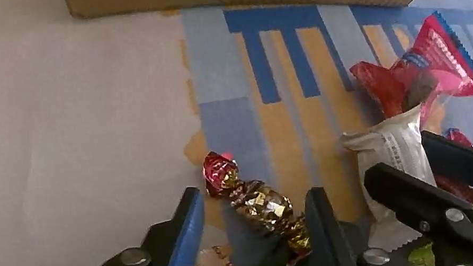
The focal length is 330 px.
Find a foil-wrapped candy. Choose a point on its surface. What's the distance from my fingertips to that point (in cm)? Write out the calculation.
Where the fingertips would meet: pixel (254, 198), depth ≈ 13.1 cm
Foil-wrapped candy: pixel (254, 198), depth ≈ 12.5 cm
Ahead = object depth - fingertip depth = 12.5 - 13.1 = -0.6 cm
Right of the fingertips ≈ 0.0 cm
Down from the fingertips ≈ -0.1 cm
Total distance = sqrt(ahead^2 + right^2 + down^2) = sqrt((-0.6)^2 + 0.0^2 + (-0.1)^2) = 0.6 cm
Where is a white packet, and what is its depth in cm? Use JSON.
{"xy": [392, 141], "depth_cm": 13.2}
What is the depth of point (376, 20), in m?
0.207
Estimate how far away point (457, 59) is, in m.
0.165
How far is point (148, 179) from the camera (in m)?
0.136
